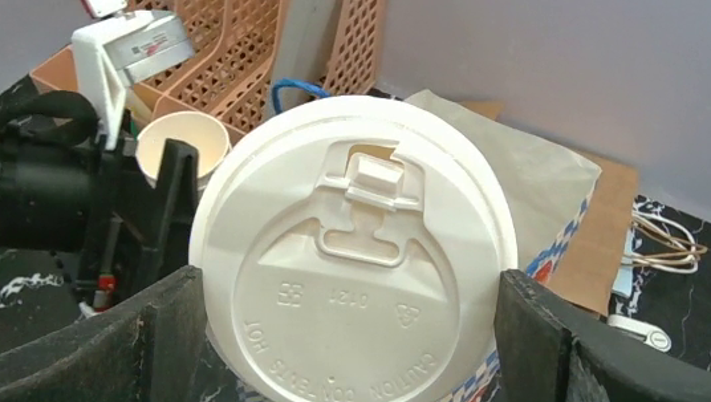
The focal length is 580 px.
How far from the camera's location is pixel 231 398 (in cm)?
58.3

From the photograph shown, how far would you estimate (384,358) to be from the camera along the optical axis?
14.7cm

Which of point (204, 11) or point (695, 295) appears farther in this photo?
point (204, 11)

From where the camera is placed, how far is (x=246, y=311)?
0.146 meters

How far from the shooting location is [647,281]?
2.238ft

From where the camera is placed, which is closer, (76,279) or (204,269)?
(204,269)

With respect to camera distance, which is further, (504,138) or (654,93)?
(654,93)

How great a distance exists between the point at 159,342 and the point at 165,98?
0.641 meters

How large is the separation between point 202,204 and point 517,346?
81mm

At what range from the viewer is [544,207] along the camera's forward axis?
450 millimetres

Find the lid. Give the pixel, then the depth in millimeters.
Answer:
(353,208), 139 millimeters

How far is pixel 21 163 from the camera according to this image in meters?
0.279

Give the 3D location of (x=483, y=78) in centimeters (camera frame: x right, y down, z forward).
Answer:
(17.6, -16.7, 78.6)

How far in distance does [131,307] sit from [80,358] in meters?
0.027

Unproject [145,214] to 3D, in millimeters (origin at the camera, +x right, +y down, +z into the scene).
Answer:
(-102, 7, 283)

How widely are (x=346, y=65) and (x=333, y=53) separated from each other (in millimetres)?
55

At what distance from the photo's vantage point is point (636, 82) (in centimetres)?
67.9

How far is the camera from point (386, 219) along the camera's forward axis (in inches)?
5.46
